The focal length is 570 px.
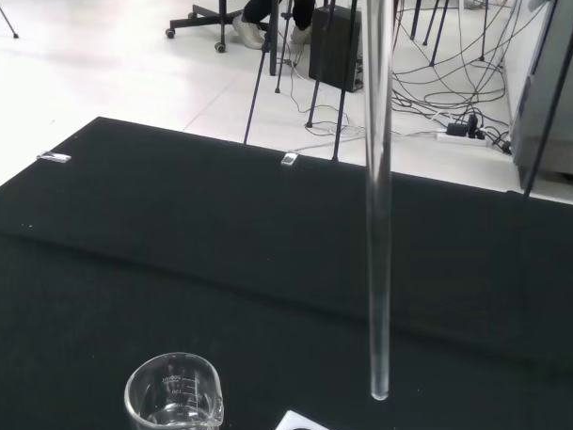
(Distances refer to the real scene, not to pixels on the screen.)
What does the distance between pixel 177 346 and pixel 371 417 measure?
20.0 cm

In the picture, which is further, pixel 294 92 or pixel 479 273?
pixel 294 92

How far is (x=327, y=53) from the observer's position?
9.383 feet

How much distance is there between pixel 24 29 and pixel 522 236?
11.238ft

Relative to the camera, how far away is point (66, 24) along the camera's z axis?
355.4 cm

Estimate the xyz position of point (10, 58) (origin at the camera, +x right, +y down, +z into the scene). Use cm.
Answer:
(-144.0, -81.8, 305.2)

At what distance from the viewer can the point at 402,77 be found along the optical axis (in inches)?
129.34

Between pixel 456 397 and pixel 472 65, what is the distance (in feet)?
10.795

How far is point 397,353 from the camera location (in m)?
0.586

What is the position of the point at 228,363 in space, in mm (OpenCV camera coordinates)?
(-57, 145, 561)

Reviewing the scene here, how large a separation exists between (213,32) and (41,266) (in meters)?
3.203

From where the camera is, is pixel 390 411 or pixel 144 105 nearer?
pixel 390 411

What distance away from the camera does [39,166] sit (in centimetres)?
84.0

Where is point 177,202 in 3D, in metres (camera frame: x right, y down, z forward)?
(-0.148, -0.017, 0.784)

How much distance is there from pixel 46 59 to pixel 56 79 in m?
0.278

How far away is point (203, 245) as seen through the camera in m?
0.711

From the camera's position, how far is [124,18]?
3725mm

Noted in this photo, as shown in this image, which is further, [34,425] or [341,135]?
[341,135]

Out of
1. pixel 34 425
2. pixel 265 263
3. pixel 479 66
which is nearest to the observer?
pixel 34 425

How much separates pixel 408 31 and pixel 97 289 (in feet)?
11.820

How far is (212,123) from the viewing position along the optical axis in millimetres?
2610

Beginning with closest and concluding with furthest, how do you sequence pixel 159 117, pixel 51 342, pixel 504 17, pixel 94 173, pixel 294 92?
pixel 51 342 → pixel 94 173 → pixel 159 117 → pixel 294 92 → pixel 504 17

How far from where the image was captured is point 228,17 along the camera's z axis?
349.2cm
